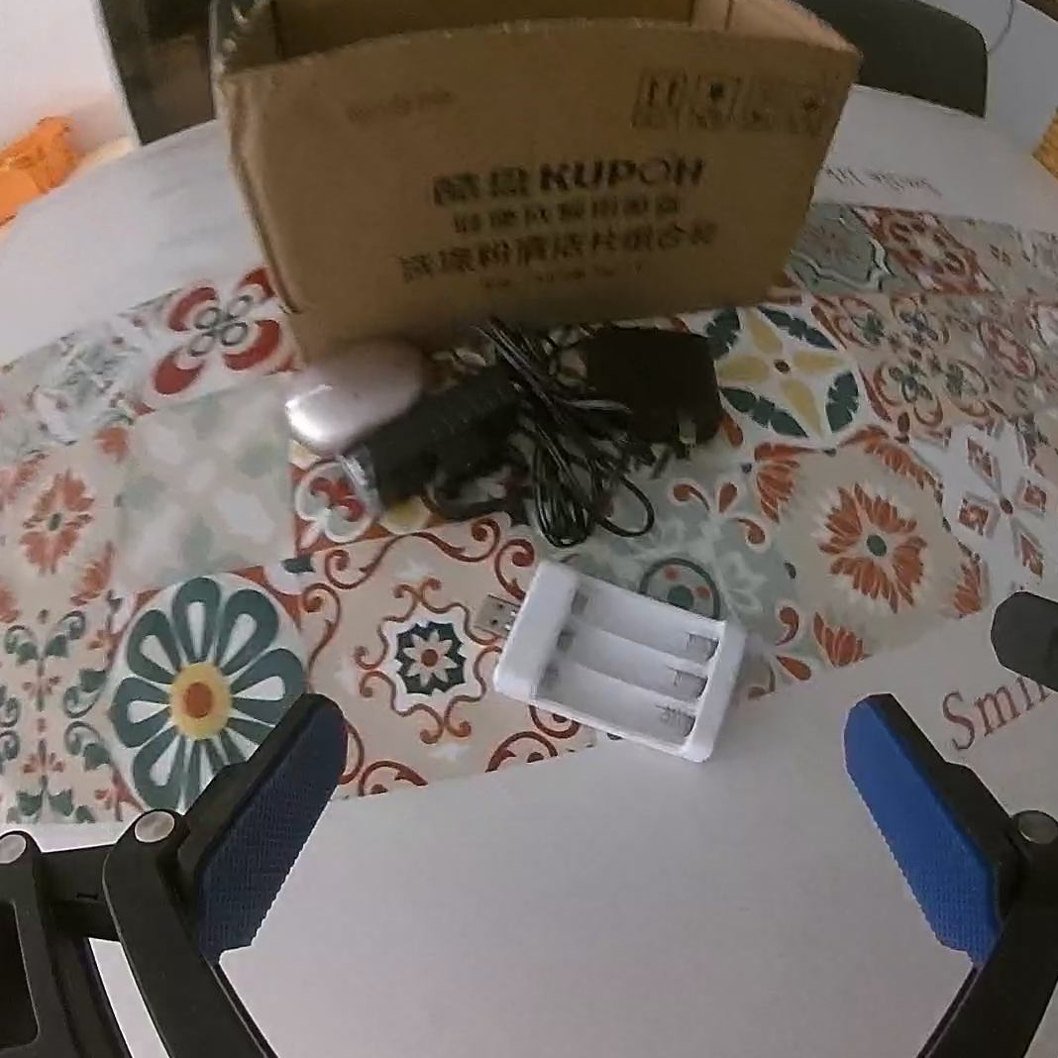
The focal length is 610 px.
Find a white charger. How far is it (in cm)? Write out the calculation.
Pixel: (615, 660)
Edge pixels: (479, 612), (731, 699)
Size in pixels = sqrt((731 - 479)^2 + (699 - 612)^2) = 267 px
True size: about 8.9 cm
Depth = focal length * true size / size in pixels = 610 * 8.9 / 267 = 20.3 cm
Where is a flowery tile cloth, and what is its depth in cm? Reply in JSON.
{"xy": [120, 571], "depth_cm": 20.2}
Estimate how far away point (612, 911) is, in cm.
16.8
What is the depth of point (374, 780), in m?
0.180
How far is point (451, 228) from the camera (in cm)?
20.3
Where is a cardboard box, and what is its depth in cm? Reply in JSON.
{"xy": [544, 142], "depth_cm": 18.0}
